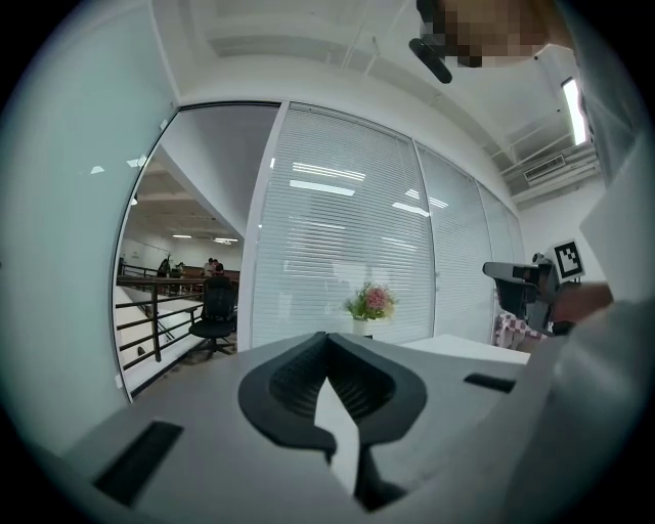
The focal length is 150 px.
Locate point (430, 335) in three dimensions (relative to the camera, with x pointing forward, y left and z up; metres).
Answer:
(0.845, -0.673, -0.494)

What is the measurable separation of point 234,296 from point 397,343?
206.8 cm

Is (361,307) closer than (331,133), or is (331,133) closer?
(361,307)

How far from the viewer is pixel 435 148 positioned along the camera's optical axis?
1.170 meters

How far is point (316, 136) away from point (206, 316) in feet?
7.921

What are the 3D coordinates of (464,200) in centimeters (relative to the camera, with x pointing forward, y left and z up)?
(118.2, -135.5, 59.3)

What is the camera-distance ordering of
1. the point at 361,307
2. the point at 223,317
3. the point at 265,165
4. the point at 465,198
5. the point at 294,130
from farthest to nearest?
1. the point at 223,317
2. the point at 465,198
3. the point at 294,130
4. the point at 265,165
5. the point at 361,307

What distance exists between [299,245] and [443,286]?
3.254ft

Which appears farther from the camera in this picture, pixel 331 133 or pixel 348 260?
pixel 331 133

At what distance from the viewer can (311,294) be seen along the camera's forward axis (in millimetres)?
708

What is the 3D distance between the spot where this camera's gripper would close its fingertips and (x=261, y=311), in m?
0.625

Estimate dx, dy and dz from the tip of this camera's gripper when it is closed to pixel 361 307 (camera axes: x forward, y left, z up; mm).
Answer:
(417, -114, -116)

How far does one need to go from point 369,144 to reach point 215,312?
2.553m

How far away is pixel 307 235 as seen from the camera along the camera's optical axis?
0.741 m

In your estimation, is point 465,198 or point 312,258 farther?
point 465,198

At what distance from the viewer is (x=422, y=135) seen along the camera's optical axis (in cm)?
117.0

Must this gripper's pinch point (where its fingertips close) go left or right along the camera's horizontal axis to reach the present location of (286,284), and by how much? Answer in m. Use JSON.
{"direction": "left", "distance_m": 0.195}

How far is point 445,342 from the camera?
0.731 metres

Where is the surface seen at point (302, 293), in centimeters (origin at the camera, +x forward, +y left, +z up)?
(69.7, 11.5, -15.4)

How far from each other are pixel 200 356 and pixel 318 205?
7.520ft

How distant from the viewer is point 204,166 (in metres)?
1.394

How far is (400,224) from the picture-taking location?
901mm

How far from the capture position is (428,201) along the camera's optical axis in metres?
0.985

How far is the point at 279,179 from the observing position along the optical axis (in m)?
0.740

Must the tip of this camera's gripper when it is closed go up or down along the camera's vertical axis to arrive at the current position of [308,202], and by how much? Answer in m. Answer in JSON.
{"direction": "up", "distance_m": 0.352}

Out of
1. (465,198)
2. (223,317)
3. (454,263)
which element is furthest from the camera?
(223,317)

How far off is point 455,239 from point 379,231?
0.759 meters
